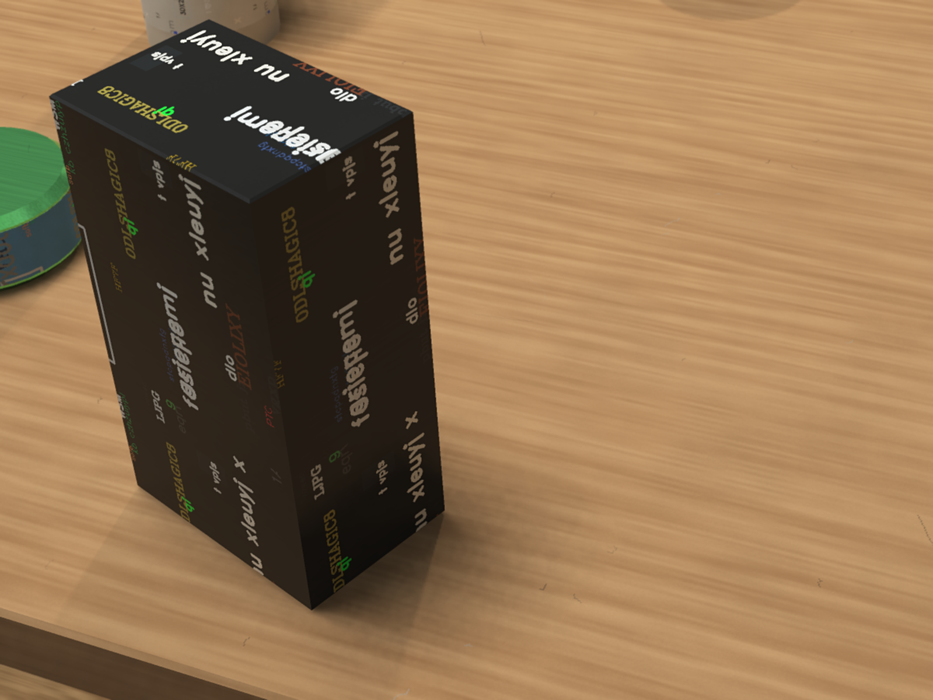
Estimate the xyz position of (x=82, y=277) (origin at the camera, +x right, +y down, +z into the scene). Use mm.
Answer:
(-160, -30, 718)

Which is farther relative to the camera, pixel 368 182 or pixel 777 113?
pixel 777 113

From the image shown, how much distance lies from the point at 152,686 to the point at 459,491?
124 mm

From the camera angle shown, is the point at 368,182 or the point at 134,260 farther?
the point at 134,260

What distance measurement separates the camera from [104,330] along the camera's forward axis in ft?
1.865

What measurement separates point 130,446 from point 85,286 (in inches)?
5.25

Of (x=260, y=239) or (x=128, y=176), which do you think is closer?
(x=260, y=239)

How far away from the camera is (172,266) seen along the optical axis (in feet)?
1.682

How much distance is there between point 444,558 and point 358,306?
0.106m

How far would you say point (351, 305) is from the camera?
0.512 m

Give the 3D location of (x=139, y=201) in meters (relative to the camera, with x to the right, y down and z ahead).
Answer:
(-0.096, -0.044, 0.507)

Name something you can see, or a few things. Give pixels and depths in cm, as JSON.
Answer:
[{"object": "box", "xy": [261, 299], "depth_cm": 48.4}]

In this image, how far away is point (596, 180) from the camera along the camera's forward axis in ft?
2.483

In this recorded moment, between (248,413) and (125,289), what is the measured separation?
5.9cm

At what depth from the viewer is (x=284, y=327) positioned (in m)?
0.494

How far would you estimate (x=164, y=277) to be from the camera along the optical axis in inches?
20.46

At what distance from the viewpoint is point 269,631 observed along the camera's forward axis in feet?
1.822

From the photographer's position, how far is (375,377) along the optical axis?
0.535 meters
